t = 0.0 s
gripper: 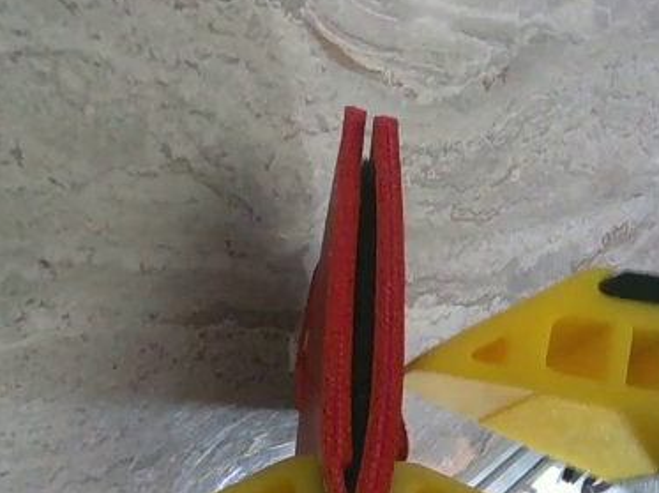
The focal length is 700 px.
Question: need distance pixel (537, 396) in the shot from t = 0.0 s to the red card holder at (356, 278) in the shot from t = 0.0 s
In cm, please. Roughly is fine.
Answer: Roughly 5 centimeters.

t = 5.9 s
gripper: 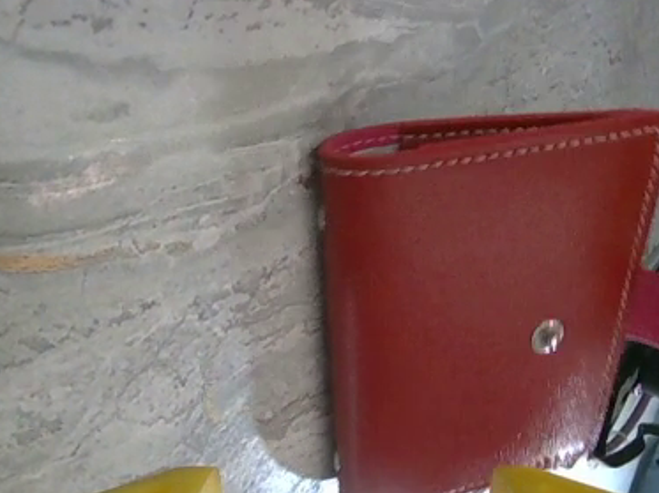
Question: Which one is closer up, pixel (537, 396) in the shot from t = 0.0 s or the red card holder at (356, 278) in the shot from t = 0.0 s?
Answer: I'd say the red card holder at (356, 278) in the shot from t = 0.0 s.

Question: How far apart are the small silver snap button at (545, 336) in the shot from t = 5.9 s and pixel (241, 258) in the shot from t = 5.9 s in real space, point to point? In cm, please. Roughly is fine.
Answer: approx 8 centimeters

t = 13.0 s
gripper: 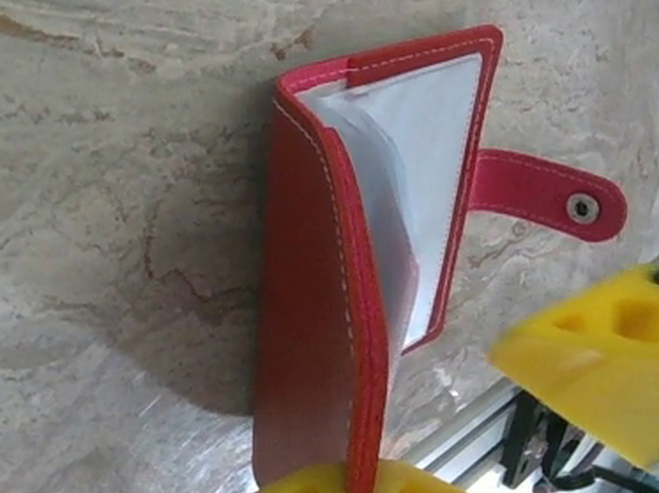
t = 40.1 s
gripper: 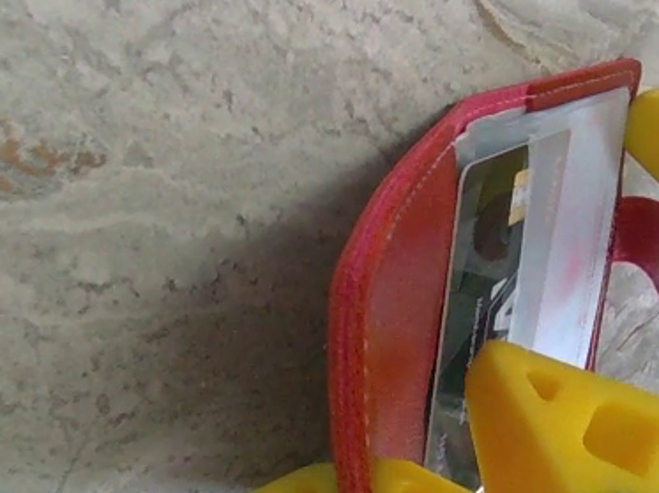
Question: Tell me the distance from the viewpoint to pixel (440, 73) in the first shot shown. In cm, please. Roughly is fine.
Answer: Close to 16 centimeters.

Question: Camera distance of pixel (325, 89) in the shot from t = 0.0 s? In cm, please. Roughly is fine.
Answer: Estimated at 13 centimeters.

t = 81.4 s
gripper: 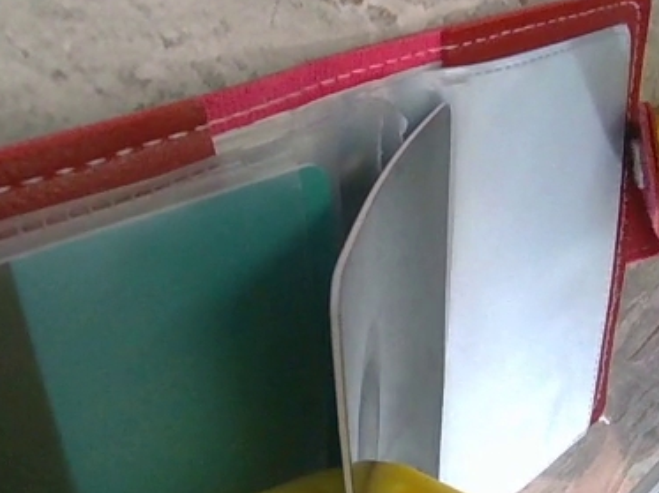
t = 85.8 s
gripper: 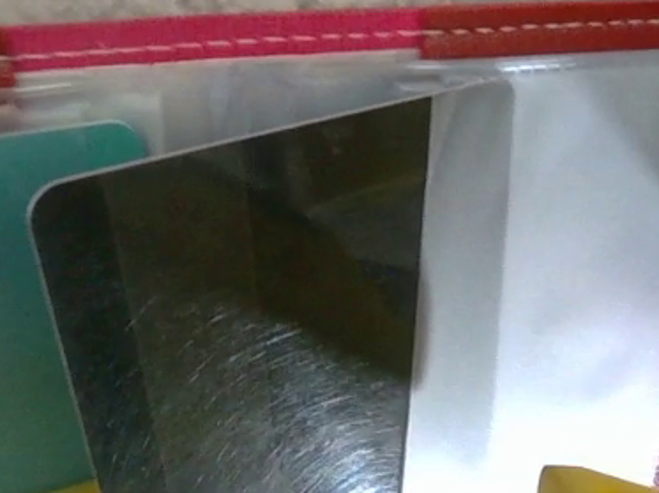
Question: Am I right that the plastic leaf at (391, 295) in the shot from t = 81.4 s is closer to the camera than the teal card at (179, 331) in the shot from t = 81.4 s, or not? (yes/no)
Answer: no

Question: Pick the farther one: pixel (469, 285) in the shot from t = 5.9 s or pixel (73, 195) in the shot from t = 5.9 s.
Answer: Farther: pixel (469, 285) in the shot from t = 5.9 s

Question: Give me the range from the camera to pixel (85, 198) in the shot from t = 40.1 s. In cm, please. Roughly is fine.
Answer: About 8 centimeters from the camera.

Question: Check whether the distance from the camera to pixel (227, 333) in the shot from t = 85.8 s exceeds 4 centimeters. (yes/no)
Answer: yes

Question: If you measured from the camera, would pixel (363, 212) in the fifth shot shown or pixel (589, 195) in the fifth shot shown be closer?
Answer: Pixel (363, 212) in the fifth shot shown is the nearer one.

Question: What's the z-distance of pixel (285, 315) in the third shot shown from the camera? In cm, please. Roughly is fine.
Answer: Maybe 15 centimeters.

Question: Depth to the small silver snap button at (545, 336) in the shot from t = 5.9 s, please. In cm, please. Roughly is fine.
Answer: Around 17 centimeters.

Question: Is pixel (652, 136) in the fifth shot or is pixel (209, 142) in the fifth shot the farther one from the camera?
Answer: That would be pixel (652, 136) in the fifth shot.

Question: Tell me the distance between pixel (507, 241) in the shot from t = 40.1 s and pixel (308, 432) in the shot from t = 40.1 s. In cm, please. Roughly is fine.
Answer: Looks like 6 centimeters.

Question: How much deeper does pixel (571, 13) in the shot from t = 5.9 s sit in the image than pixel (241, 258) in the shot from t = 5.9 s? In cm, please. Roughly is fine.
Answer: Around 7 centimeters deeper.

